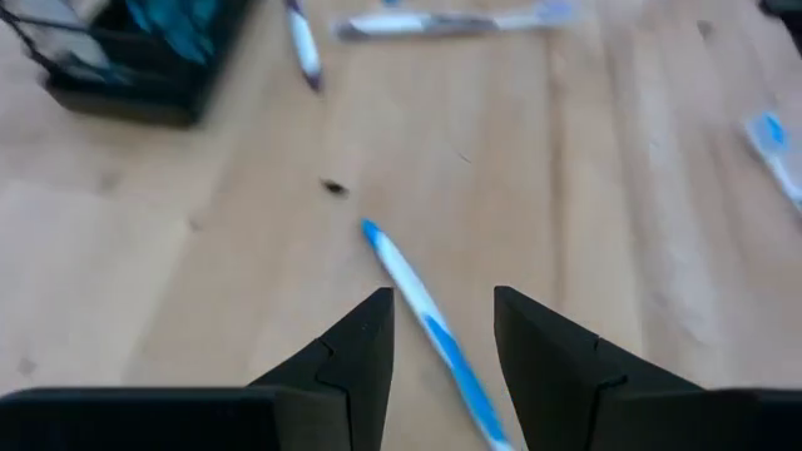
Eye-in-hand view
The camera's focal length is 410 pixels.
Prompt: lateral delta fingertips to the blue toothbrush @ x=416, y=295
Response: left 5 millimeters

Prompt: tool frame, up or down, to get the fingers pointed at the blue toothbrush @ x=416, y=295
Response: down

